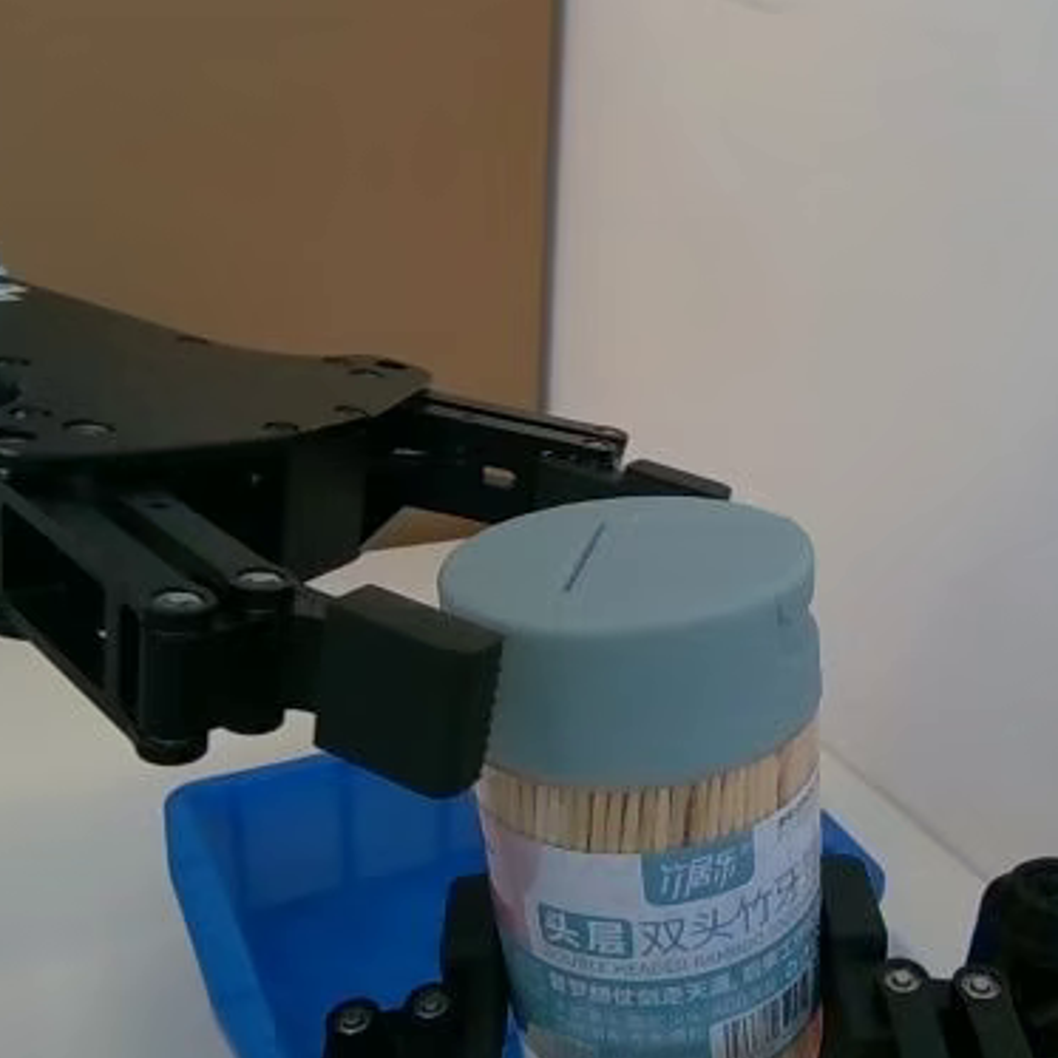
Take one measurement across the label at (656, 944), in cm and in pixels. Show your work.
Physical size ≈ 3.9 cm
Edges: (509, 961), (817, 926)
Size in the image = √((817 - 509)² + (961 - 926)²) = 310 px
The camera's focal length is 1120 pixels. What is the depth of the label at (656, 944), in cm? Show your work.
Distance from the camera = focal length × physical size / size in the image = 1120 × 3.9 / 310 = 14.1 cm
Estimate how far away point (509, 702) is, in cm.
12.1
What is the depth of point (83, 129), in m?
0.667
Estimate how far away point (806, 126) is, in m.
0.574
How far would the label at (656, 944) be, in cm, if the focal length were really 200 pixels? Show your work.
Distance from the camera = focal length × physical size / size in the image = 200 × 3.9 / 310 = 2.5 cm
